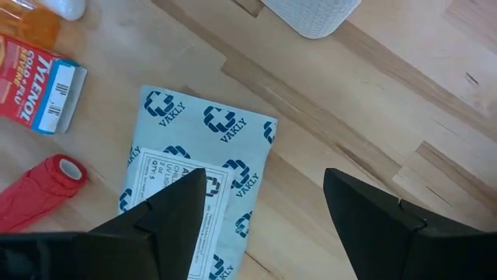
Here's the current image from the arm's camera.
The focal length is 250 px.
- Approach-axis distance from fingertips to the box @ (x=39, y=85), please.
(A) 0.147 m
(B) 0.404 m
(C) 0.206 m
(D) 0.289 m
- (A)
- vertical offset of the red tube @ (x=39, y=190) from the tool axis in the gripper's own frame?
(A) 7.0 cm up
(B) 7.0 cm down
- (B)
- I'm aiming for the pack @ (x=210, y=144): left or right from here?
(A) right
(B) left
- (B)
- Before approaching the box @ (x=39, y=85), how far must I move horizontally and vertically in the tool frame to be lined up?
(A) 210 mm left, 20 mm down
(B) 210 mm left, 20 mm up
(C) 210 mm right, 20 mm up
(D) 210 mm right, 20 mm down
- (B)
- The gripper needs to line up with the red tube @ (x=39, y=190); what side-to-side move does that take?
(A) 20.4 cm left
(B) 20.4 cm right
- (A)
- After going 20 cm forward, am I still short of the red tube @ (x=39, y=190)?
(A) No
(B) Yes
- (A)
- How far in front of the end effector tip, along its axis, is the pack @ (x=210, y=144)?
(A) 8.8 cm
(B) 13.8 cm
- (A)
